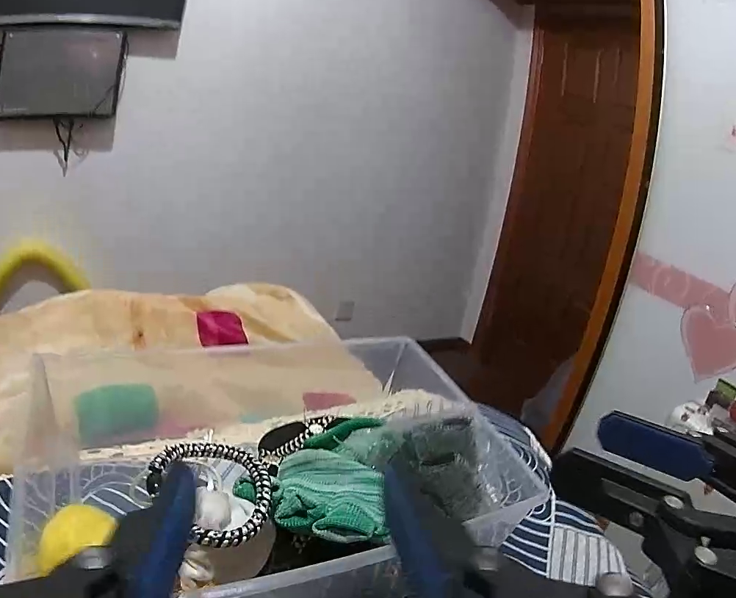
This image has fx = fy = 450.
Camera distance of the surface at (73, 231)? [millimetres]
1208 millimetres
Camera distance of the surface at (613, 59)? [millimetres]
1706 millimetres
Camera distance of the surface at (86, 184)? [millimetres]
1188 millimetres
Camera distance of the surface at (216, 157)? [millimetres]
1431 millimetres
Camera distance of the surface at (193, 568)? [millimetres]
143 millimetres
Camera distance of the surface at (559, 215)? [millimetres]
2039 millimetres
